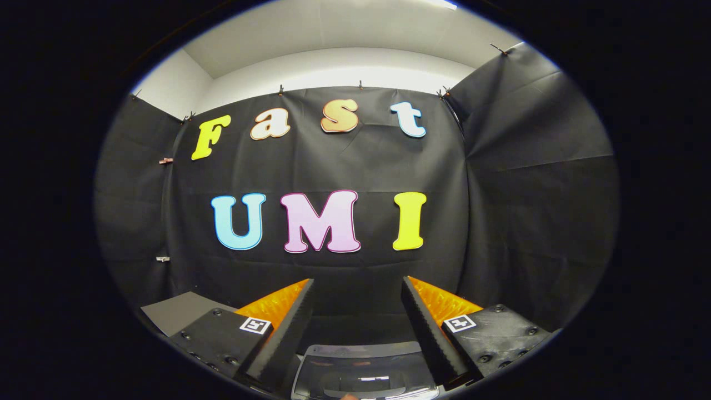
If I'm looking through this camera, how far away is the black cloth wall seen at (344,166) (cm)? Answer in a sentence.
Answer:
In this image, the depth of the black cloth wall seen at (344,166) is roughly 81.0 cm.
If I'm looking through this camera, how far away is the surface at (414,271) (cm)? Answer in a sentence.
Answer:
In this image, the depth of the surface at (414,271) is roughly 79.9 cm.
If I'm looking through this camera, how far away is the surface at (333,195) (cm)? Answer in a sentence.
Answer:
In this image, the depth of the surface at (333,195) is roughly 79.4 cm.
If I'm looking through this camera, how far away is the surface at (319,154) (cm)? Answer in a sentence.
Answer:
In this image, the depth of the surface at (319,154) is roughly 79.9 cm.
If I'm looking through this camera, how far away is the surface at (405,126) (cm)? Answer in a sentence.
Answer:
In this image, the depth of the surface at (405,126) is roughly 83.4 cm.
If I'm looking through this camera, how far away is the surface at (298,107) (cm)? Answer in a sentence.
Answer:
In this image, the depth of the surface at (298,107) is roughly 79.9 cm.
